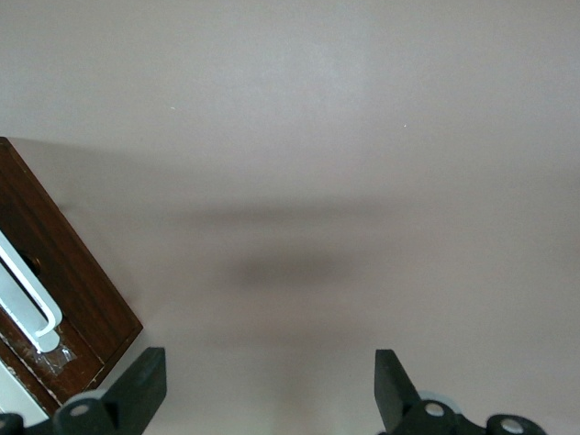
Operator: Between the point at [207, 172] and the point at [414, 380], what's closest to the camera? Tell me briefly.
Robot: The point at [207, 172], it seems.
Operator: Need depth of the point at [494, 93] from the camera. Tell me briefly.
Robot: Close to 19.7 in.
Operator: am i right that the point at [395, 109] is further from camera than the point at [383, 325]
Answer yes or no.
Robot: No
